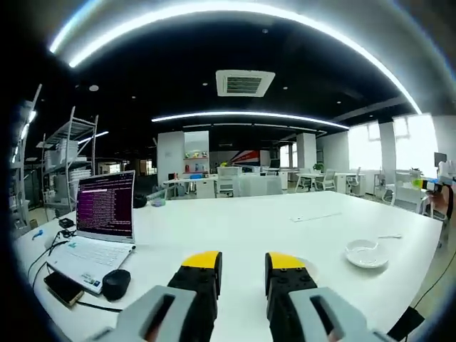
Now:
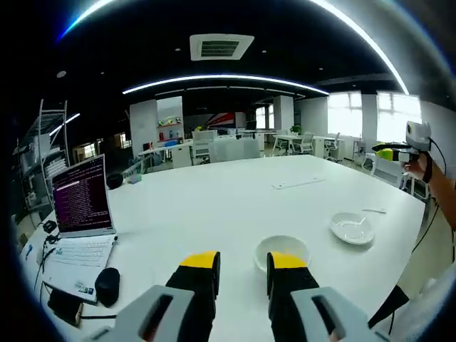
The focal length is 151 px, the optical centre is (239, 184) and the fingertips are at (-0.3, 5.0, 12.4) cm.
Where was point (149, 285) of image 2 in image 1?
[152, 286]
